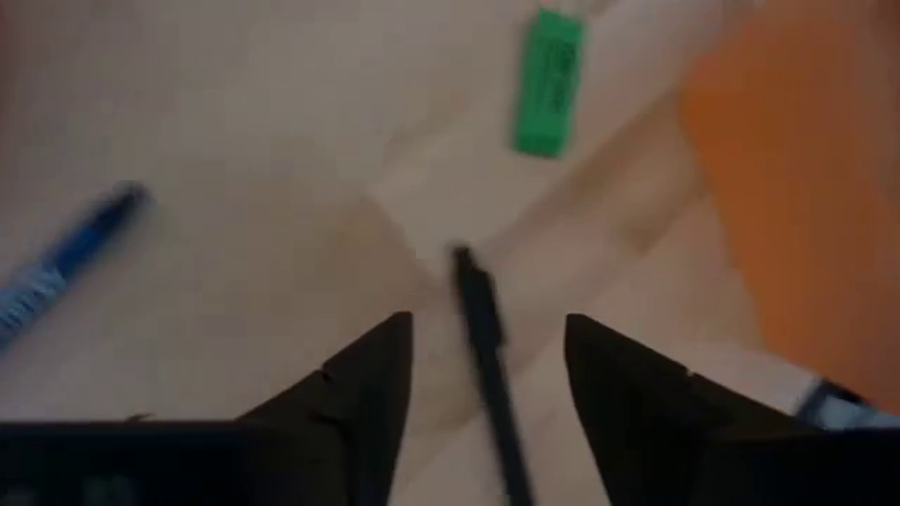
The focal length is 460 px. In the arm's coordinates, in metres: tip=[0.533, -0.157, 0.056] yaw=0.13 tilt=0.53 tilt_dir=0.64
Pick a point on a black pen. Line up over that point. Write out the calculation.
Black pen: pixel (473, 280)
Spot straight below the gripper: (408, 297)
Error right in the picture ≈ 0.023 m
Error up in the picture ≈ 0.005 m
Picture right, in the arm's axes = (cos(yaw), sin(yaw)) = (cos(0.13), sin(0.13)) = (0.992, 0.130)
Picture up, in the arm's axes = (-sin(yaw), cos(yaw)) = (-0.130, 0.992)
Move = error right × picture right + error up × picture up = 0.023 × (0.992, 0.130) + 0.005 × (-0.130, 0.992) = (0.022, 0.008) m
Target = tip + move = (0.533, -0.157) + (0.022, 0.008) = (0.555, -0.149) m
Distance to move = √(0.022² + 0.008²) = 0.023 m
Lined up already (within 0.02 m)? 0.023 ≥ 0.02, so no
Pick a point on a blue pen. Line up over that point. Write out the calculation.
Blue pen: pixel (42, 280)
Spot straight below the gripper: (408, 297)
Error right in the picture ≈ -0.100 m
Error up in the picture ≈ 0.013 m
Picture right, in the arm's axes = (cos(yaw), sin(yaw)) = (cos(0.13), sin(0.13)) = (0.992, 0.130)
Picture up, in the arm's axes = (-sin(yaw), cos(yaw)) = (-0.130, 0.992)
Move = error right × picture right + error up × picture up = -0.100 × (0.992, 0.130) + 0.013 × (-0.130, 0.992) = (-0.101, 0.000) m
Target = tip + move = (0.533, -0.157) + (-0.101, 0.000) = (0.432, -0.157) m
Distance to move = √((-0.101)² + 0.000²) = 0.101 m
Lined up already (within 0.02 m)? 0.101 ≥ 0.02, so no
